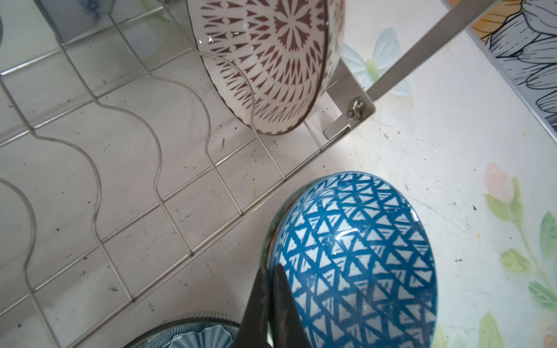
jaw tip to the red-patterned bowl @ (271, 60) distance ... 143 millimeters
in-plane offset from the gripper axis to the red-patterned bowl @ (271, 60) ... right: 2 millimeters, up: 89 millimeters
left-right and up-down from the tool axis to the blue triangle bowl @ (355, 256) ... right: 66 millimeters, down: 35 millimeters
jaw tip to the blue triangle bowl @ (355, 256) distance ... 86 millimeters
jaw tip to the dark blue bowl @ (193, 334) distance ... 83 millimeters
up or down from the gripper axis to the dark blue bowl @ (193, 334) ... down
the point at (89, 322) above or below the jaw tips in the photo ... below
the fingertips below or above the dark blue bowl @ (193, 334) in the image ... above
